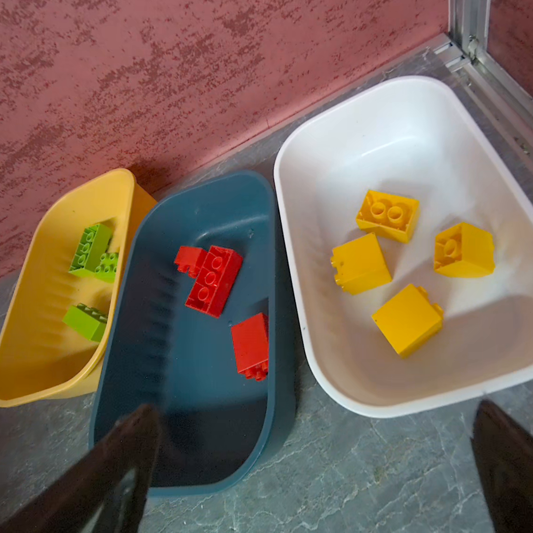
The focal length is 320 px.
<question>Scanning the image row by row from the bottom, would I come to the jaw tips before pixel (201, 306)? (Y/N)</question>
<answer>Y</answer>
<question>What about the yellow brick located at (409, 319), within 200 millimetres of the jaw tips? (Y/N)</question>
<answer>Y</answer>
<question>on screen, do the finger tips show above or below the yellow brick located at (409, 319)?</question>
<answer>below</answer>
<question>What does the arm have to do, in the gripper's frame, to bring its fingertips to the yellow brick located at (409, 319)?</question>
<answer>right 73 millimetres, down 62 millimetres, forward 118 millimetres</answer>
